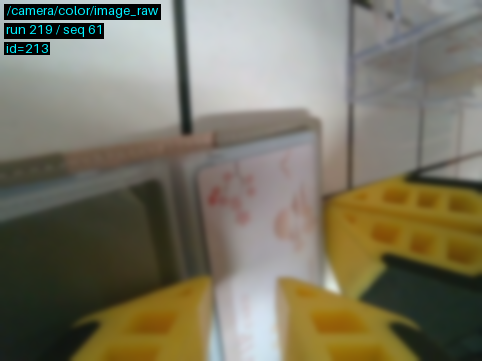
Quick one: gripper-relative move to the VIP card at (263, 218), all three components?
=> Shift 0.007 m right, 0.013 m up and 0.021 m forward.
